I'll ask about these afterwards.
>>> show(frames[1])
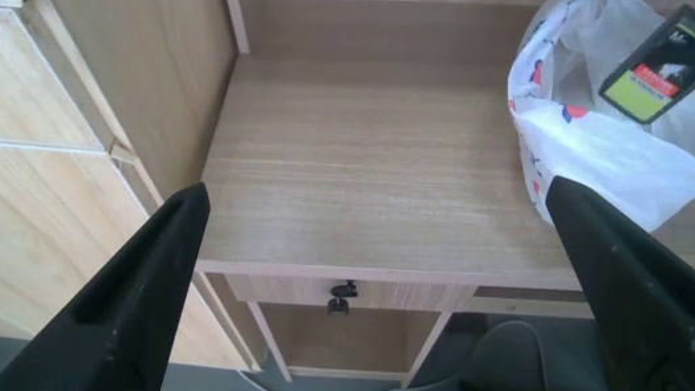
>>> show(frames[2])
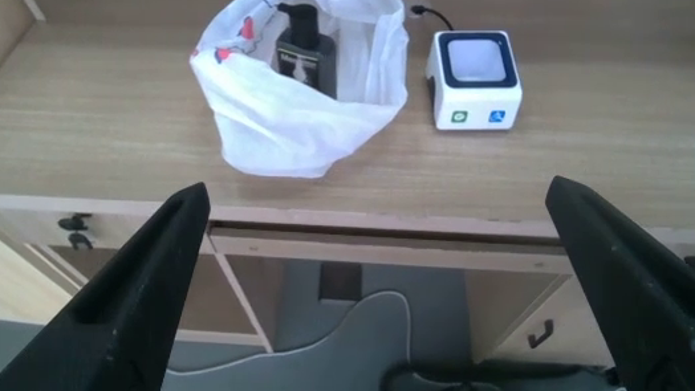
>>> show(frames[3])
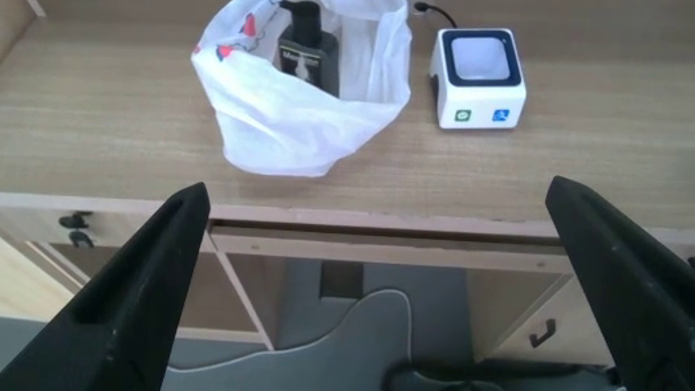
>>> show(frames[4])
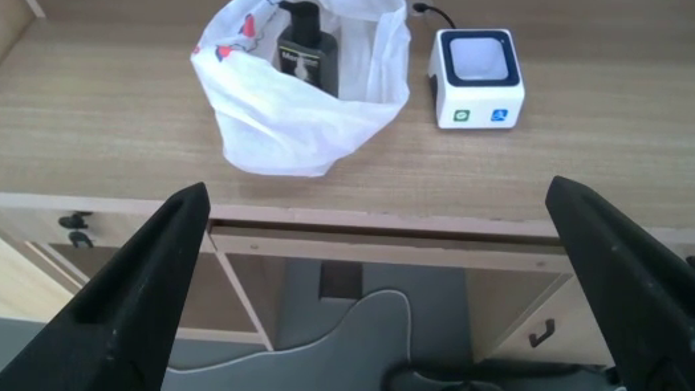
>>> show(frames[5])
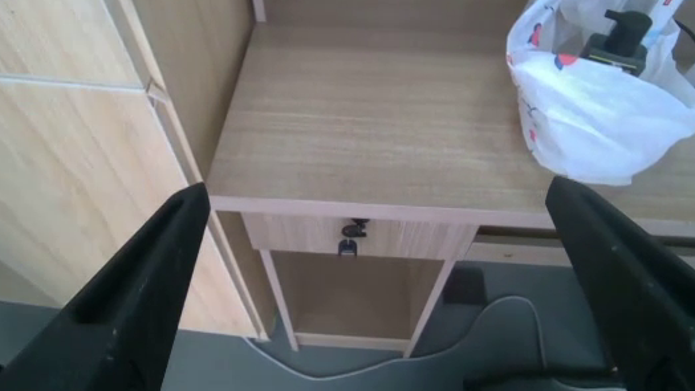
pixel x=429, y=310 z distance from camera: 816 millimeters
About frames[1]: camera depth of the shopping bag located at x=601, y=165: 408 millimeters
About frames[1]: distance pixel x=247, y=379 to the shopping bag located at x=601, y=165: 926 millimeters
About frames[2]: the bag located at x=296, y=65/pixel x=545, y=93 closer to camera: the bag located at x=296, y=65
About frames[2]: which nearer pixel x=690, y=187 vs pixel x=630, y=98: pixel x=690, y=187
